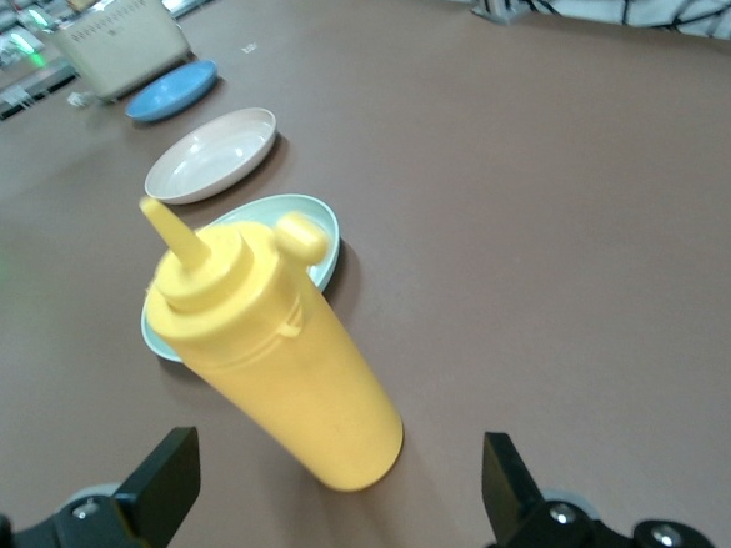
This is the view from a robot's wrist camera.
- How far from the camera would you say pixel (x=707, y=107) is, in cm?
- About 38.9 centimeters
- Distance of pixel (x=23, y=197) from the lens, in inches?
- About 35.2 inches
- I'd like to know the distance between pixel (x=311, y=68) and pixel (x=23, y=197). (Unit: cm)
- About 58.5 centimeters
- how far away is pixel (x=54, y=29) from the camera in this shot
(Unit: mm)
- About 1035 millimeters
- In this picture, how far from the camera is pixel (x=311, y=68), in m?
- About 0.799 meters
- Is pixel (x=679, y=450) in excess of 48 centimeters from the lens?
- No
